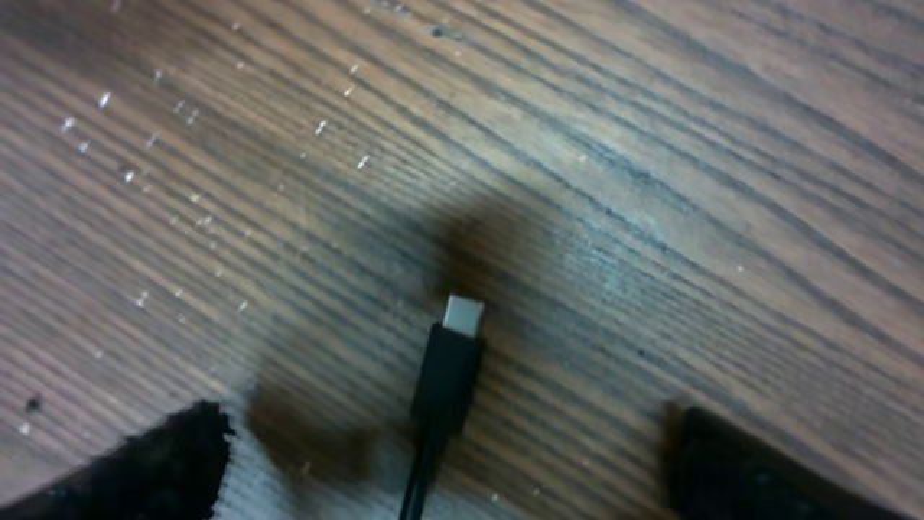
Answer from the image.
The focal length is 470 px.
- Depth to the black plug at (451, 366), please. Measure in mm. No need to be exact. Just the number.
= 99
- Which way should you move, and how far in each direction, so you point directly at the black plug (mm)? No need to be exact. Just the number. Use signs: + is right and down.
= (-1, -9)
